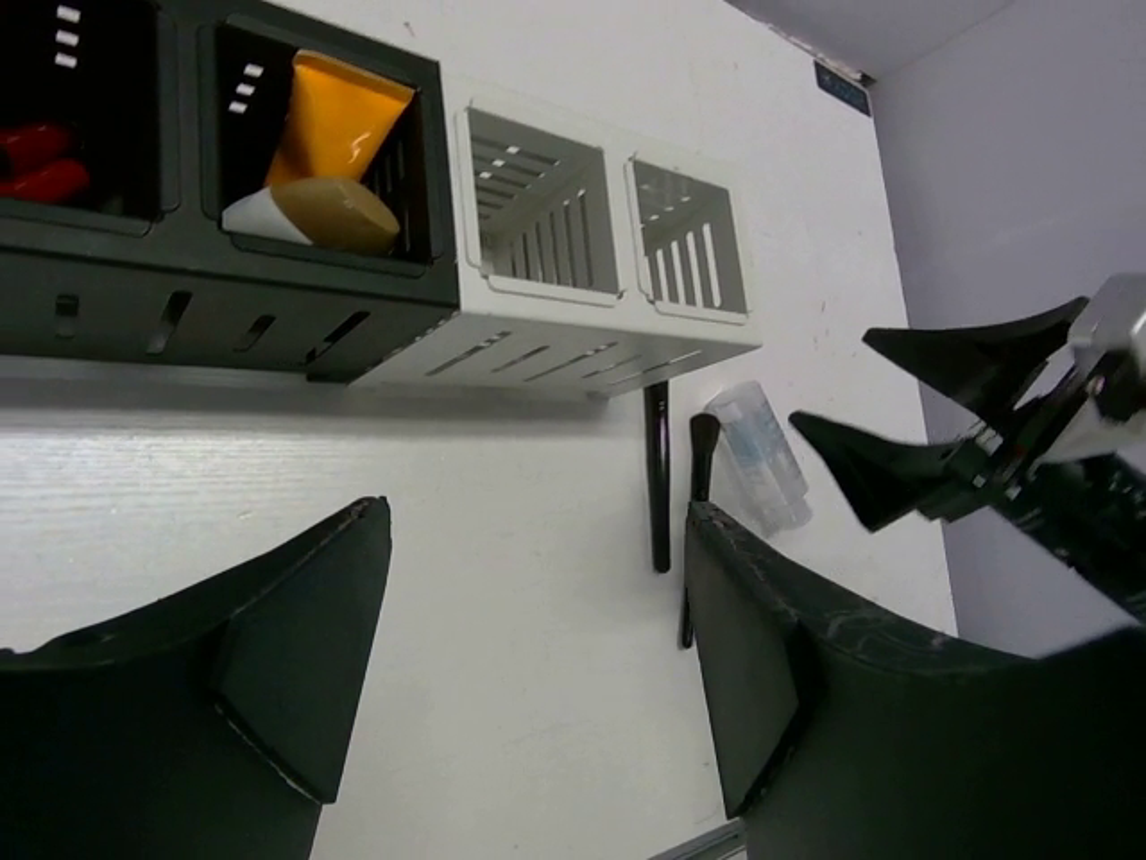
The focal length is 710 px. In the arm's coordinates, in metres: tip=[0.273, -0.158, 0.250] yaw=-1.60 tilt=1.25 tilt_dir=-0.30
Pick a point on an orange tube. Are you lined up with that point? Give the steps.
Orange tube: pixel (332, 111)
Spot straight below the gripper: (238, 577)
Error right in the picture ~ -0.019 m, ignoring height (the point only appears right of the landing spot because of the viewpoint)
Error up in the picture ~ 0.167 m
Picture right, in the arm's axes = (cos(yaw), sin(yaw)) = (cos(-1.60), sin(-1.60)) = (-0.029, -1.000)
Picture up, in the arm's axes = (-sin(yaw), cos(yaw)) = (1.000, -0.029)
Move = error right * picture right + error up * picture up = -0.019 * (-0.029, -1.000) + 0.167 * (1.000, -0.029) = (0.168, 0.014) m
Goal = tip + move = (0.273, -0.158) + (0.168, 0.014) = (0.441, -0.144) m
Length of the move = sqrt(0.168**2 + 0.014**2) = 0.169 m
Lined up (within 0.02 m)? 0.169 >= 0.02, so no
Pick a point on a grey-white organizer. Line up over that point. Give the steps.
Grey-white organizer: pixel (591, 242)
Spot straight below the gripper: (238, 577)
Error right in the picture ~ 0.112 m
Error up in the picture ~ 0.159 m
Picture right, in the arm's axes = (cos(yaw), sin(yaw)) = (cos(-1.60), sin(-1.60)) = (-0.029, -1.000)
Picture up, in the arm's axes = (-sin(yaw), cos(yaw)) = (1.000, -0.029)
Move = error right * picture right + error up * picture up = 0.112 * (-0.029, -1.000) + 0.159 * (1.000, -0.029) = (0.156, -0.117) m
Goal = tip + move = (0.273, -0.158) + (0.156, -0.117) = (0.429, -0.275) m
Length of the move = sqrt(0.156**2 + (-0.117)**2) = 0.195 m
Lined up to begin with (within 0.02 m)? 0.195 >= 0.02, so no
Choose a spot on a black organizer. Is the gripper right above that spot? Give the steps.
Black organizer: pixel (197, 305)
Spot straight below the gripper: (238, 577)
Error right in the picture ~ -0.050 m
Error up in the picture ~ 0.084 m
Picture right, in the arm's axes = (cos(yaw), sin(yaw)) = (cos(-1.60), sin(-1.60)) = (-0.029, -1.000)
Picture up, in the arm's axes = (-sin(yaw), cos(yaw)) = (1.000, -0.029)
Move = error right * picture right + error up * picture up = -0.050 * (-0.029, -1.000) + 0.084 * (1.000, -0.029) = (0.085, 0.048) m
Goal = tip + move = (0.273, -0.158) + (0.085, 0.048) = (0.358, -0.110) m
Length of the move = sqrt(0.085**2 + 0.048**2) = 0.098 m
Lined up (within 0.02 m)? 0.098 >= 0.02, so no
